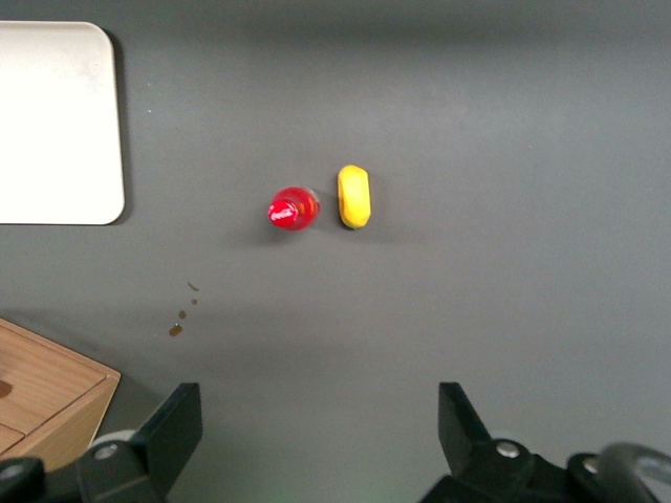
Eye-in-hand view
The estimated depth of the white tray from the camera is 56.0 centimeters.
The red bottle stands 18.1 centimeters high.
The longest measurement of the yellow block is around 8.2 centimeters.
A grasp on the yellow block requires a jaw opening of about 4.0 centimeters.
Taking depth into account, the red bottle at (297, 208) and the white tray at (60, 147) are 39.6 centimeters apart.
